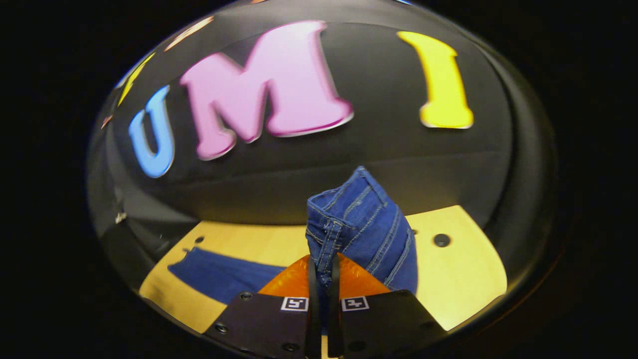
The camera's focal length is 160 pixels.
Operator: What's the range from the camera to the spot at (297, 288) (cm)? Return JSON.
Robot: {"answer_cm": 7.8}
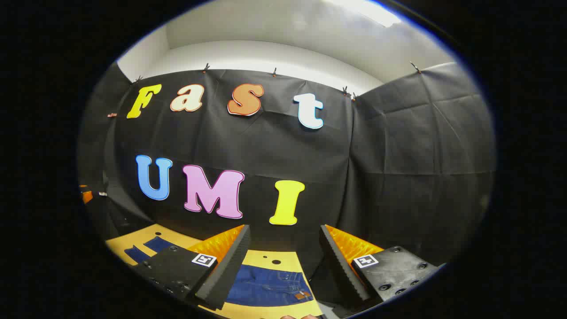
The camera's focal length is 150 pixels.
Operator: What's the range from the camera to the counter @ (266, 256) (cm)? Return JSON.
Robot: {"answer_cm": 71.7}
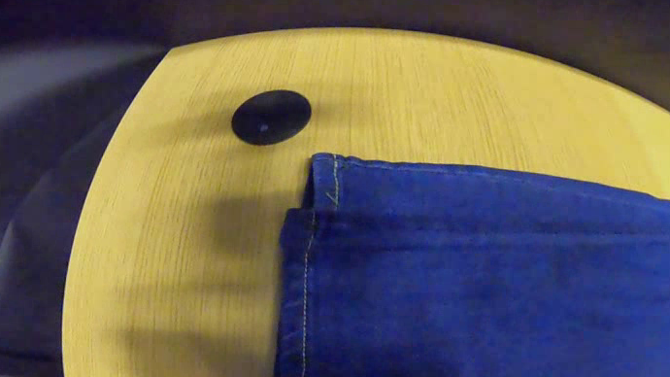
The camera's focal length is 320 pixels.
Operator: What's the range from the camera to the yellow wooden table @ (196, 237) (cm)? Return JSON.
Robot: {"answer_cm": 15.4}
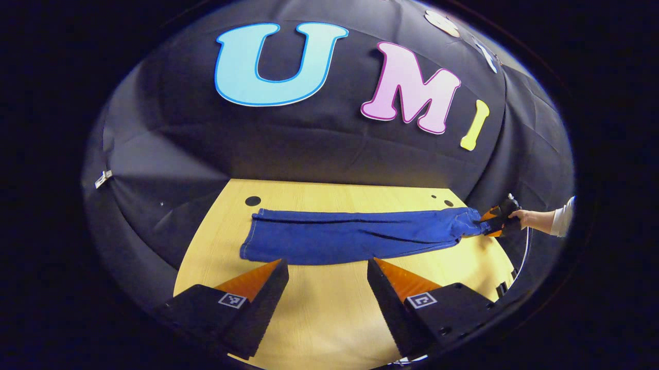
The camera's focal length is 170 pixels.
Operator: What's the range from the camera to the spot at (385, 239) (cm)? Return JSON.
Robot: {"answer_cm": 41.6}
